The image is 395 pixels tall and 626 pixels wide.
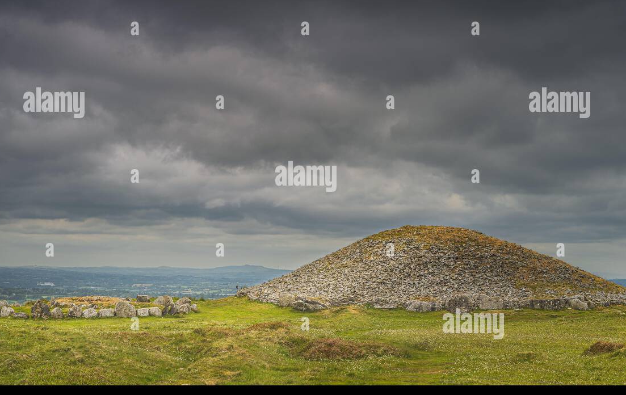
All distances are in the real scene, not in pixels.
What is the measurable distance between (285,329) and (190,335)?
482 inches

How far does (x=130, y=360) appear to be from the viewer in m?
40.4

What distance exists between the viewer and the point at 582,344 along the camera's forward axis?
49380 mm

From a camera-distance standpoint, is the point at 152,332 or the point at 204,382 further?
the point at 152,332

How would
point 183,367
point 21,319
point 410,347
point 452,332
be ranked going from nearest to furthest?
point 183,367, point 410,347, point 452,332, point 21,319

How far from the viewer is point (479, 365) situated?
132 ft

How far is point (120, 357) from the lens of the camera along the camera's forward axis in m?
40.6

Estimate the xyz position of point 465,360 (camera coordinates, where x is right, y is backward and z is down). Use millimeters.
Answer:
(13470, -42959, 14444)

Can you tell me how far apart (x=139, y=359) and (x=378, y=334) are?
98.2 ft

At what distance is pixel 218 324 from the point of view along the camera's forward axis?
68.6 meters

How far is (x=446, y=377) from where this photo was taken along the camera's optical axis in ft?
118

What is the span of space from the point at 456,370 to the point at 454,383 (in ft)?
16.8

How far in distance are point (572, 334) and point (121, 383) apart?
5158 centimetres

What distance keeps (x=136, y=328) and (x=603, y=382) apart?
4979 centimetres

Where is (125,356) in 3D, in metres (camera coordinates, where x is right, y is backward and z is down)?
(-16.10, -41.21, 13.71)

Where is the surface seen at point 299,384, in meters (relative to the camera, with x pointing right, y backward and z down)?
(-1.00, -35.10, 13.64)

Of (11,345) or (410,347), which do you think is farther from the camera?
(410,347)

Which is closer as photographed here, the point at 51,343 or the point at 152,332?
the point at 51,343

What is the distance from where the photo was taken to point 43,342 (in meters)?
42.5

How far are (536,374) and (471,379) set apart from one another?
17.7 ft

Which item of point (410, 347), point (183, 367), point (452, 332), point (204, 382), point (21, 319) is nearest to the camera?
point (204, 382)

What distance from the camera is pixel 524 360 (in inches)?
1631
